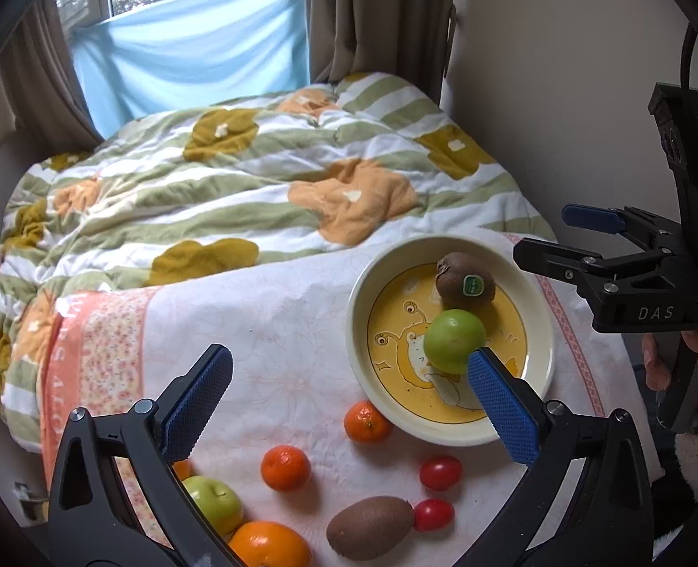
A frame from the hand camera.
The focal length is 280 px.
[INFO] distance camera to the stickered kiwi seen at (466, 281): 22.6 cm
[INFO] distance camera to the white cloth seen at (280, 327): 24.8 cm
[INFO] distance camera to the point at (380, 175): 60.7 cm
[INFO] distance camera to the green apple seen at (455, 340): 19.5 cm
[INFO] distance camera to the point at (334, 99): 88.5 cm
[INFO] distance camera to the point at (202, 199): 58.7 cm
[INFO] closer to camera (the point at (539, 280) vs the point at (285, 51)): the point at (539, 280)
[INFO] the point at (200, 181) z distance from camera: 59.4 cm
